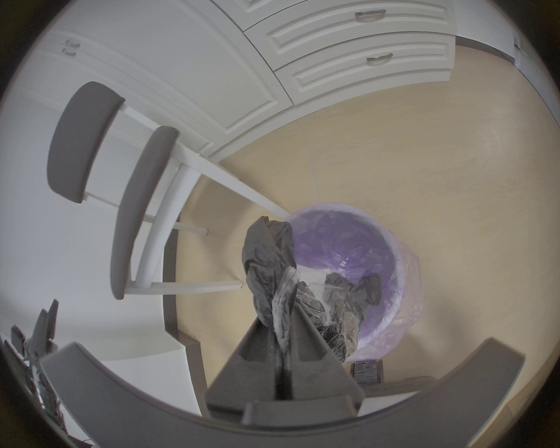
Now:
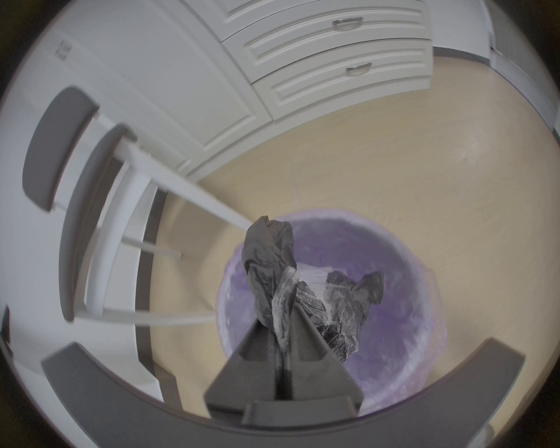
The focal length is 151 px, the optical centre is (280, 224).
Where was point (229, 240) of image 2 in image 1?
[253, 218]
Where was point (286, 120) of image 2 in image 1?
[307, 106]
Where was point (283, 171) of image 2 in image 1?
[303, 156]
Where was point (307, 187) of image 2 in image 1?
[325, 174]
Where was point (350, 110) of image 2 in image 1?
[369, 98]
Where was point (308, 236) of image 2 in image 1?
[326, 222]
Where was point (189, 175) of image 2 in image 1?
[211, 156]
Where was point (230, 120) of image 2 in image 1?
[252, 105]
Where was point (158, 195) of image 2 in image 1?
hidden
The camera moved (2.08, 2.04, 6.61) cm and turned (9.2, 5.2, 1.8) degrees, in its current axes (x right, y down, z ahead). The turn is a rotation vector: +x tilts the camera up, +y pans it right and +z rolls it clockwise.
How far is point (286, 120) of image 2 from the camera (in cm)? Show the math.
In image 1: (307, 106)
Lens distortion: too large to triangulate
Depth by eye ≈ 58.7 cm
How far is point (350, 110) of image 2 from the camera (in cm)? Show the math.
In image 1: (369, 98)
Lens distortion: too large to triangulate
Depth by eye ≈ 51.7 cm
